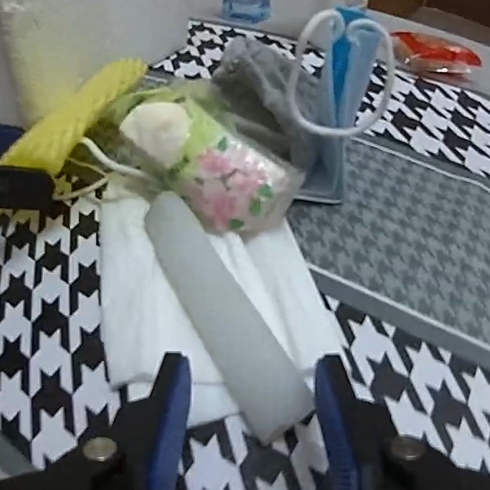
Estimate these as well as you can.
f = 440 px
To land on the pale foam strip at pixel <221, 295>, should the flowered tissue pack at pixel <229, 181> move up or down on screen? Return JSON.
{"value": "down"}
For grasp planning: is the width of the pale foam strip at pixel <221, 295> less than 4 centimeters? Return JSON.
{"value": true}
